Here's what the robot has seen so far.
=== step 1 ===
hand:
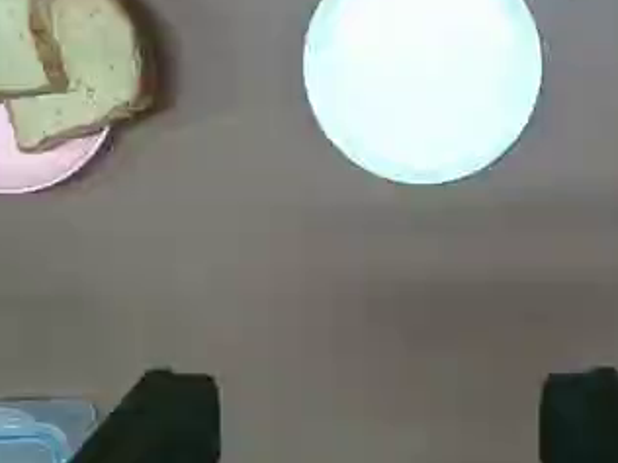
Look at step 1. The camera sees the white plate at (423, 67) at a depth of 58 centimetres.
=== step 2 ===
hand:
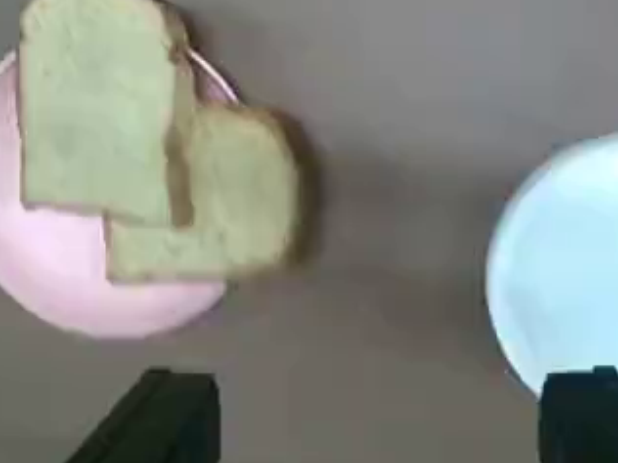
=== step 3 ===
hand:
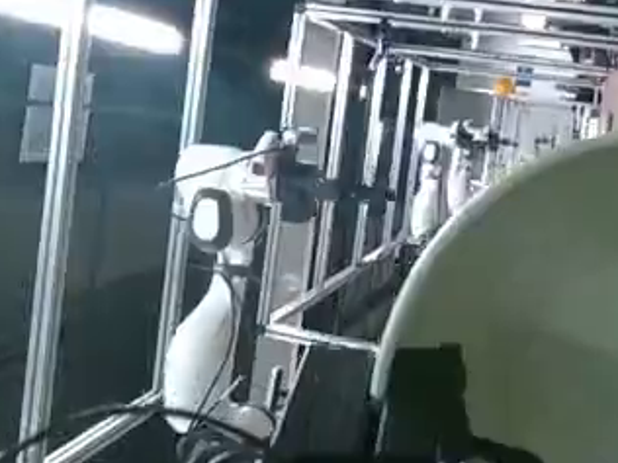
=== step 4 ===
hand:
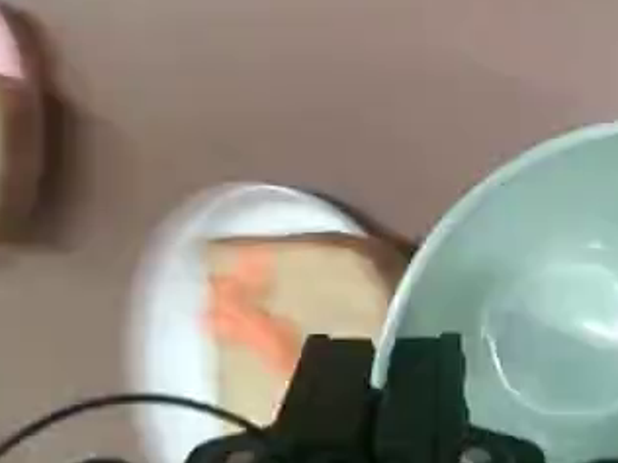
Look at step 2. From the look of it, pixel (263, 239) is 46 centimetres from the camera.
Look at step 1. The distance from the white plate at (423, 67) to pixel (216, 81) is 17 centimetres.
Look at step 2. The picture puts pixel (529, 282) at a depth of 47 centimetres.
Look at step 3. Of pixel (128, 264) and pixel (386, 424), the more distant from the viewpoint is pixel (128, 264).
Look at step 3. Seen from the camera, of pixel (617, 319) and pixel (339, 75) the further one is pixel (339, 75).
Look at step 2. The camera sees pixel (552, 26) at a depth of 45 centimetres.
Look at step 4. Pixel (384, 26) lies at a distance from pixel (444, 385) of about 24 centimetres.
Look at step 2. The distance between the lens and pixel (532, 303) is 47 centimetres.
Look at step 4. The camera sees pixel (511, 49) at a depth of 30 centimetres.
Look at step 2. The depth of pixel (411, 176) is 48 centimetres.
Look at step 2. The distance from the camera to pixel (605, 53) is 44 centimetres.
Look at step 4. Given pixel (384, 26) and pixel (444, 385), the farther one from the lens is pixel (384, 26).
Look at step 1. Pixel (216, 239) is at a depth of 66 centimetres.
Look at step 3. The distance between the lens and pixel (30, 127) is 332 centimetres.
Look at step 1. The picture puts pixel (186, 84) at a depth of 64 centimetres.
